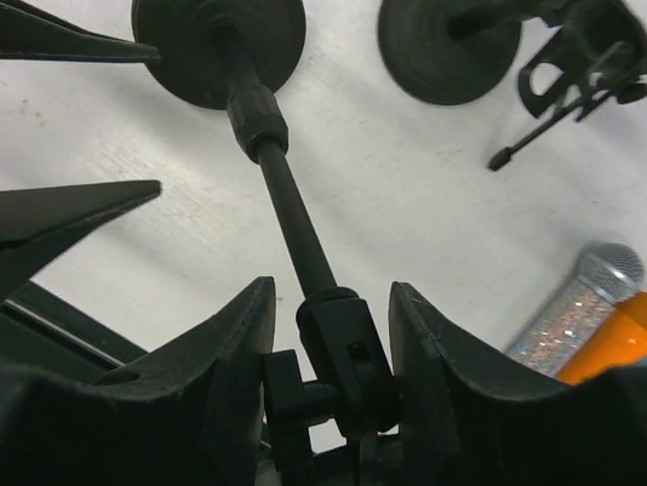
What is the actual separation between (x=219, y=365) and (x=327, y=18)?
340 mm

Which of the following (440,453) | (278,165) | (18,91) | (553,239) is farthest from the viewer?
(553,239)

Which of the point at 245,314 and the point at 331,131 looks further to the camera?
the point at 331,131

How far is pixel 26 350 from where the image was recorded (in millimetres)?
416

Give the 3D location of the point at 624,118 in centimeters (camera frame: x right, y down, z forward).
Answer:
(26.4, -10.9, 40.0)

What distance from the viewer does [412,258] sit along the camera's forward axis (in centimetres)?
42.1

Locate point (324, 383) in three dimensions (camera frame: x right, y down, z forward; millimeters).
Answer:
(0, 36, 124)

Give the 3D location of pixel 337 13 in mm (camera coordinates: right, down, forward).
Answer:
(11, -176, 359)

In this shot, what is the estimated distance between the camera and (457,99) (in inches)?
14.70

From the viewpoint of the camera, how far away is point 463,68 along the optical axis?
36.1 cm

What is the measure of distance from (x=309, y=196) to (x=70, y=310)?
0.224 metres

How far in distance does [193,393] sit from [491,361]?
0.049 meters

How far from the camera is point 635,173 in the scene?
416 millimetres

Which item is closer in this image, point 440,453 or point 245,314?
point 440,453

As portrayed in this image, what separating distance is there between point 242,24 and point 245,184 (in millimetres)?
128

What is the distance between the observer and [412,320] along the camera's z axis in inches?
4.07

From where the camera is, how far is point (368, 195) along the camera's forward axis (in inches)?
15.81

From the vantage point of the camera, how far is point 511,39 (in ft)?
1.171

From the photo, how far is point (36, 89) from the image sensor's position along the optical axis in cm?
35.7

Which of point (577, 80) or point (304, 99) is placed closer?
point (577, 80)

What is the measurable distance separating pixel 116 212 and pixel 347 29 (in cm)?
23.9

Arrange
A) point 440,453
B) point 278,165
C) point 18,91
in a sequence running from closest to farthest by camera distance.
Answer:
point 440,453, point 278,165, point 18,91

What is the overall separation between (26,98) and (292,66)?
0.204 m
